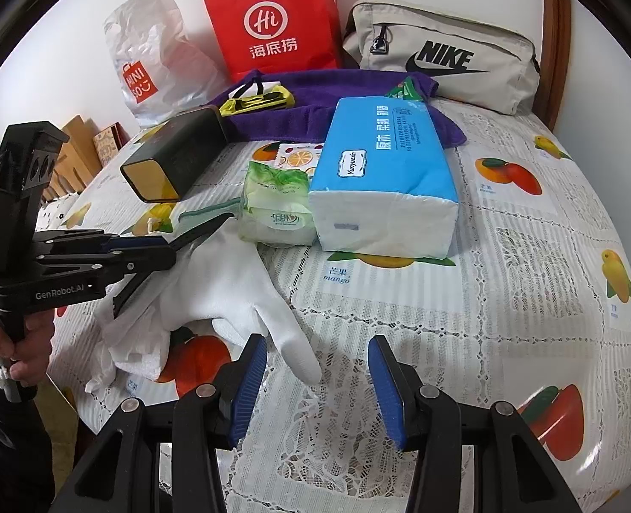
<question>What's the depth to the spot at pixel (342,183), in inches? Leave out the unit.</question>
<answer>5.6</answer>
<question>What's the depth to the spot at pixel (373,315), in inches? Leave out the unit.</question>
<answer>6.0</answer>
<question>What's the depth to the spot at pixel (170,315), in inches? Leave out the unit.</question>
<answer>6.2</answer>
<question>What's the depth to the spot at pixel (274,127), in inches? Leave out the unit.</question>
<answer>11.2</answer>
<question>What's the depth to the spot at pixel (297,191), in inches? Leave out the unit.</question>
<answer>7.8</answer>
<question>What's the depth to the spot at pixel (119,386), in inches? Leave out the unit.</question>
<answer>5.5</answer>
